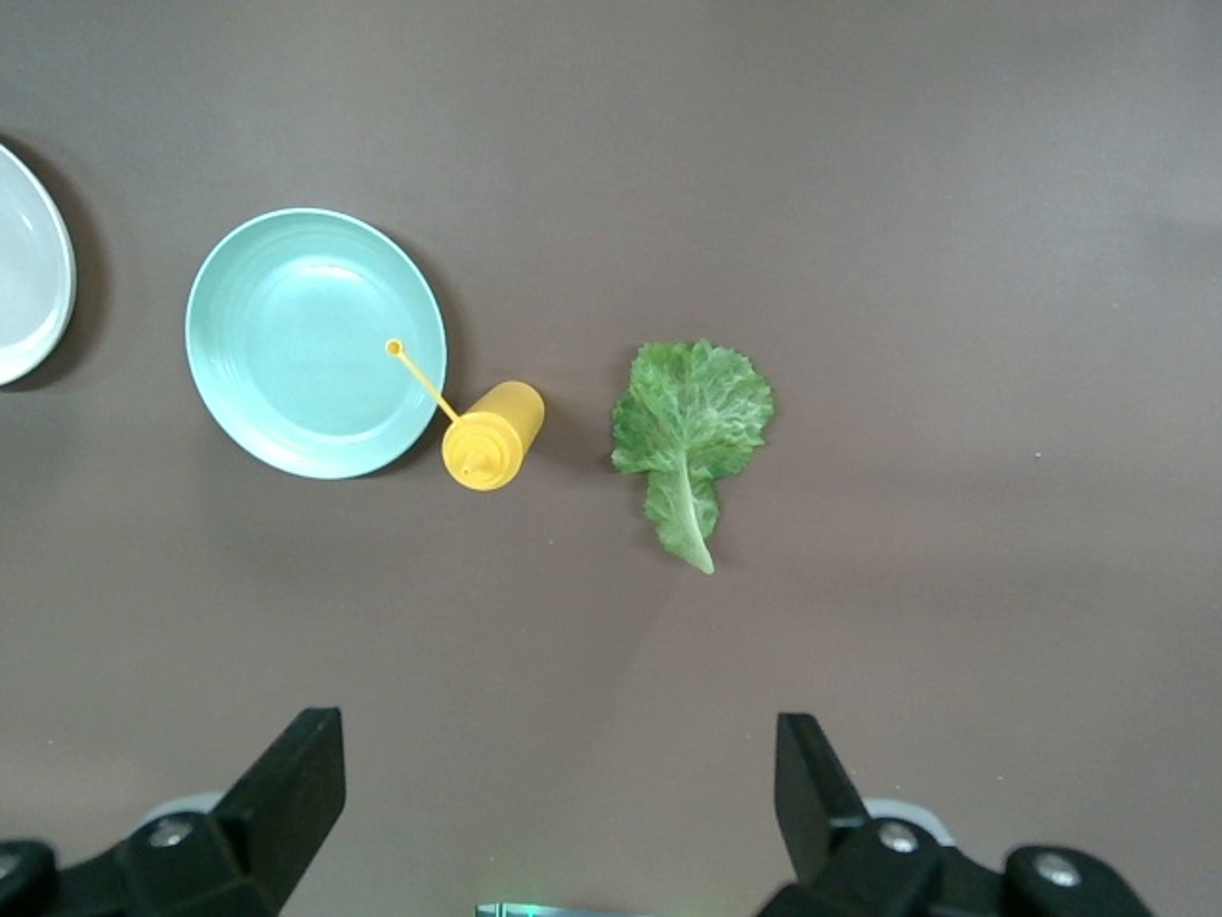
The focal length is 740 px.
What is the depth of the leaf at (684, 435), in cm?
55.4
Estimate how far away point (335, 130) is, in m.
0.531
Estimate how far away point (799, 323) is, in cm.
54.4
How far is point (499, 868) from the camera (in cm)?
67.1
